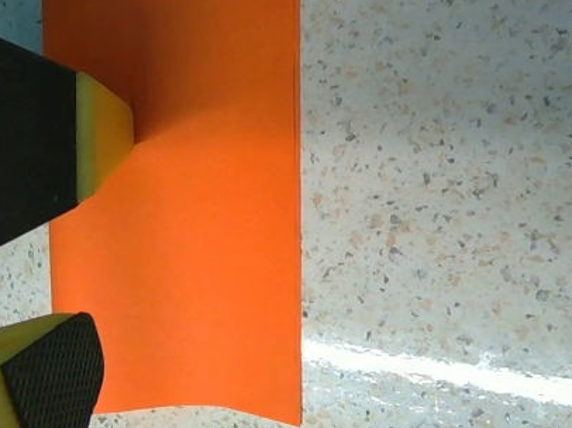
Question: Is the gripper currently to the right of the paper seen at (172,145), so that it must move left?
[A] No
[B] Yes
Answer: B

Question: How far is the paper seen at (172,145) from me, looking through this camera?
[A] 0.19m
[B] 0.06m
[C] 0.10m
Answer: A

